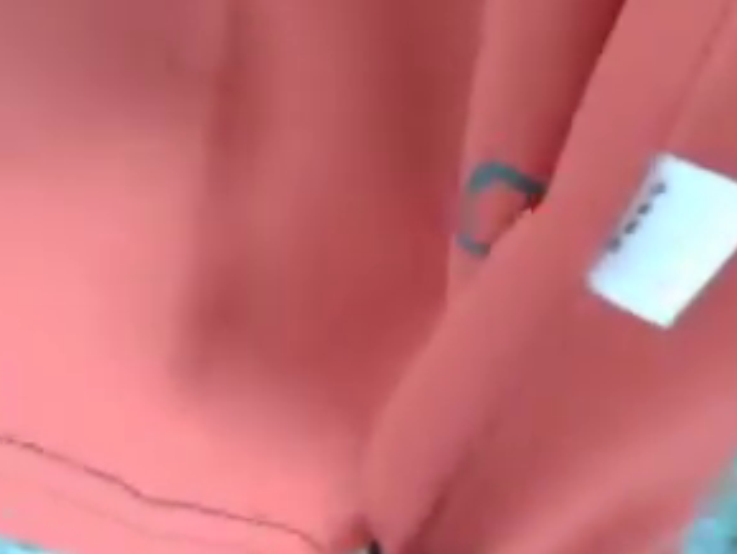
Q1. So how far away from us is the white tag at (x=674, y=242) in this picture in meters? No need to be exact. Number only.
A1. 0.16

Q2. So how far away from us is the red shirt at (x=189, y=168) in this picture in meters? No need to be exact. Number only.
A2. 0.17

Q3. So how far away from us is point (x=377, y=179) in this picture in meters? No need to be exact. Number only.
A3. 0.17

Q4. So how far away from us is point (x=34, y=31) in this picture in meters? No need to be exact. Number only.
A4. 0.16

